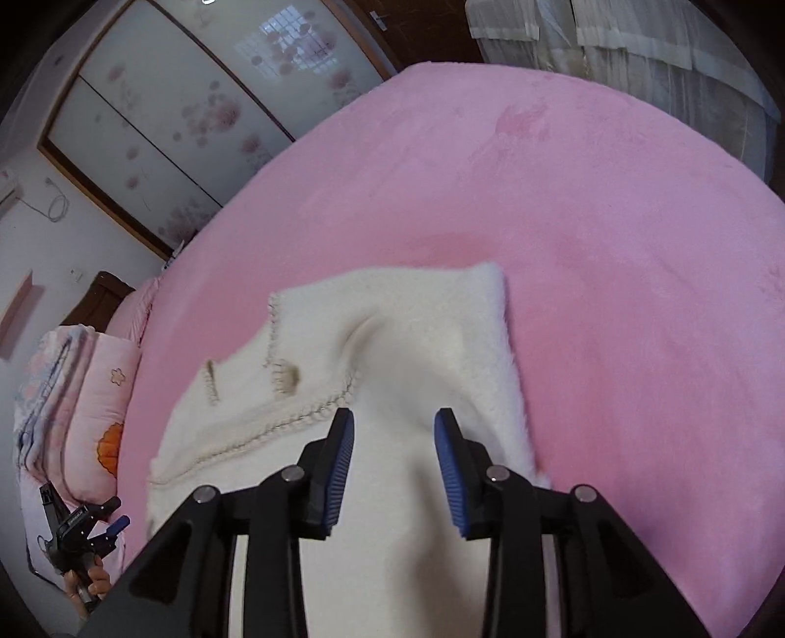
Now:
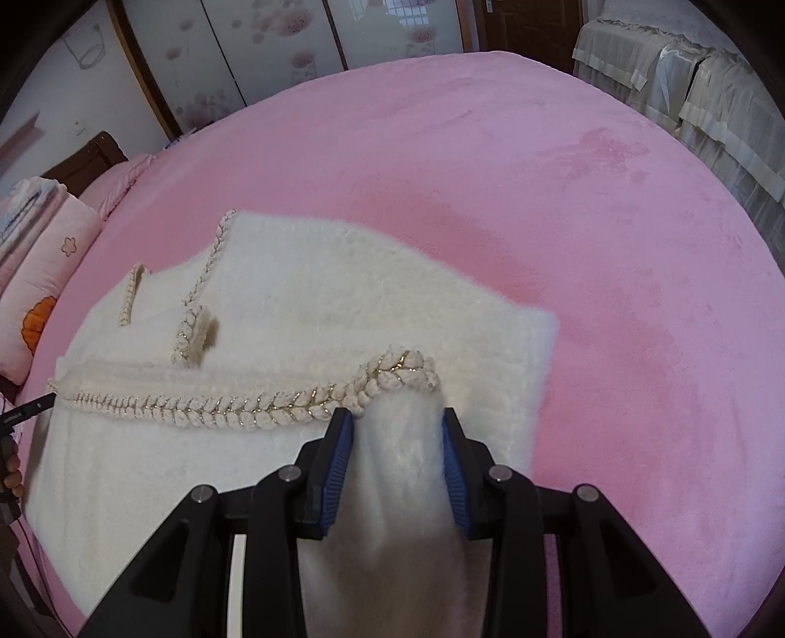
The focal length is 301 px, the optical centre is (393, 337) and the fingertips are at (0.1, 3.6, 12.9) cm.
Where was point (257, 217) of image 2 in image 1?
[296, 289]
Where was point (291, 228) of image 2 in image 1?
[324, 287]
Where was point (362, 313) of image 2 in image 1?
[389, 317]
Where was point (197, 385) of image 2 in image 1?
[303, 401]
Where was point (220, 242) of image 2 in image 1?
[275, 316]
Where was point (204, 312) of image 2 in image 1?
[286, 362]
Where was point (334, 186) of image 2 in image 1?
[340, 247]
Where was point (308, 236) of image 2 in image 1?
[337, 288]
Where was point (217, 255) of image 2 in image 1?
[276, 325]
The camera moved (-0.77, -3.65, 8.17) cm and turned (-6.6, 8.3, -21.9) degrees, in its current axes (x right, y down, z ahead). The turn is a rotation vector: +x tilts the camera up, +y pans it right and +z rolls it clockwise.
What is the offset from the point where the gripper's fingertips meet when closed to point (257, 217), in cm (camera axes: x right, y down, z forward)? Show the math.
In image 1: (296, 289)
Lens distortion: too large to triangulate
Depth by eye ~ 20.9 cm
Right of the camera ~ -10.9 cm
Down from the camera ~ -9.6 cm
Offset = (right, down, depth) - fingertips = (-10.9, -9.6, 20.9) - (0.1, 3.6, 12.9) = (-11.0, -13.2, 8.0) cm
Between the fingers? no
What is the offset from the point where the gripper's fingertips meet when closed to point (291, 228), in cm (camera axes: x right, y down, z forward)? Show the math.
In image 1: (324, 287)
Lens distortion: too large to triangulate
Depth by eye ~ 19.4 cm
Right of the camera ~ -7.2 cm
Down from the camera ~ -7.7 cm
Offset = (right, down, depth) - fingertips = (-7.2, -7.7, 19.4) - (0.1, 3.6, 12.9) = (-7.3, -11.3, 6.5) cm
Between the fingers? no
